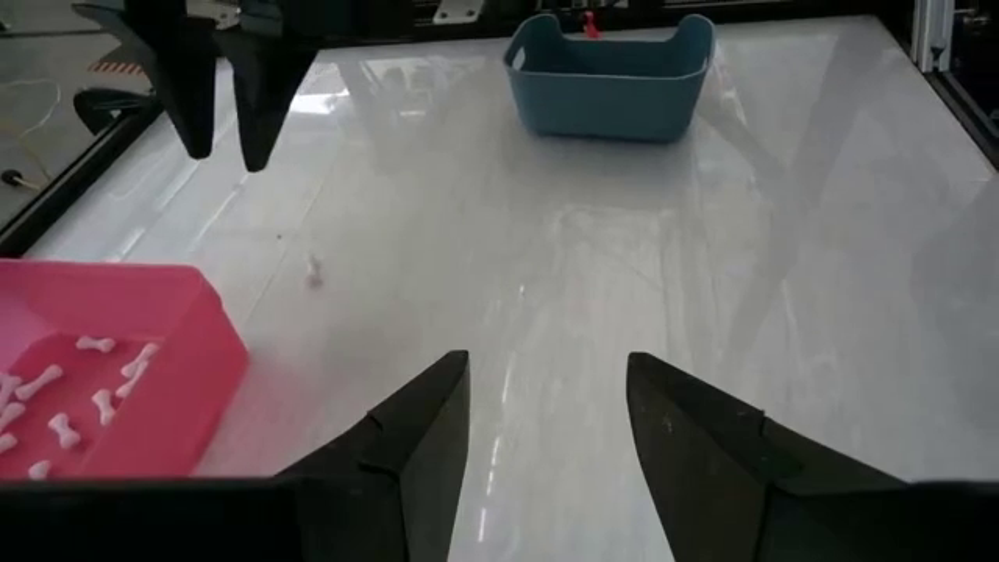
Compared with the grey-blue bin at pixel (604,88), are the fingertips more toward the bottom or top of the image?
bottom
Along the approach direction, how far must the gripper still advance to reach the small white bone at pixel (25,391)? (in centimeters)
16.5 cm
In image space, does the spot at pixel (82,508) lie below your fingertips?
yes
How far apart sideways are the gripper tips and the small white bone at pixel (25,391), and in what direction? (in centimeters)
left 30.0 cm
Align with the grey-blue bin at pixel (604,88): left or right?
right
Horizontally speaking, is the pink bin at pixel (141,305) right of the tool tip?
no
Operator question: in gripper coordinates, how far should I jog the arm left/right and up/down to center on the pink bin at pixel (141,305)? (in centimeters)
left 22.6 cm; down 5.7 cm
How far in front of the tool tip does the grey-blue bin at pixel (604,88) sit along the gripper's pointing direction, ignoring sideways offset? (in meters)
0.291 m
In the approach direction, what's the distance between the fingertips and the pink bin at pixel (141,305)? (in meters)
0.178 m
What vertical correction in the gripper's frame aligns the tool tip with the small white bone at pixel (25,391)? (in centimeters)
down 10.8 cm
